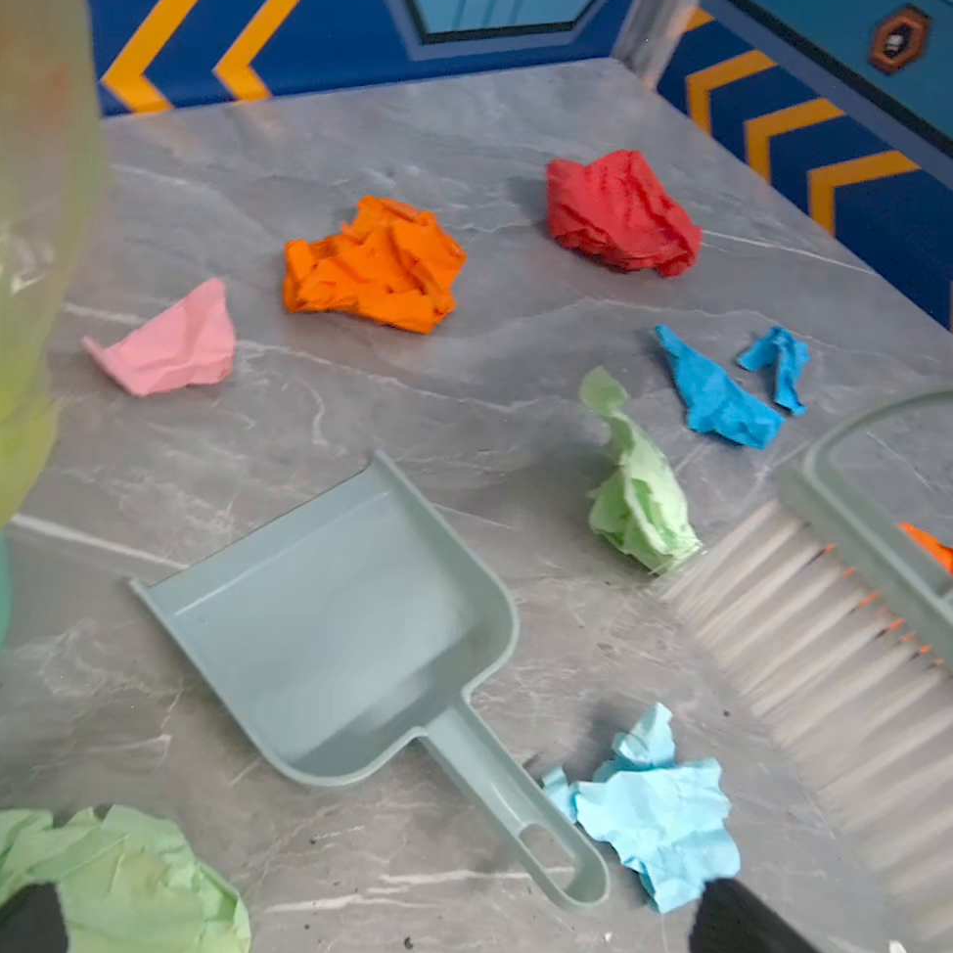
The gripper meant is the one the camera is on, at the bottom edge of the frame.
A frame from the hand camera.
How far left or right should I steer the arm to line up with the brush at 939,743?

Right by 11.8cm

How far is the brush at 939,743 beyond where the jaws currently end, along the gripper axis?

About 4.3cm

